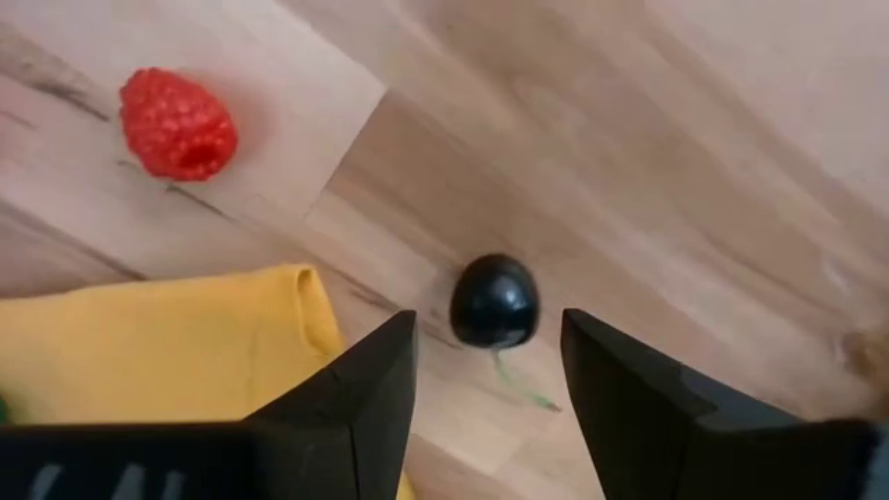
Query: I want a half-size crop that excludes the red raspberry. Which half do I discard, right or left?
Result: left
Query: Where would you grab the yellow cloth seen at (174, 352), its right or left side, to pull it out toward the nearest side edge of the image?
Result: left
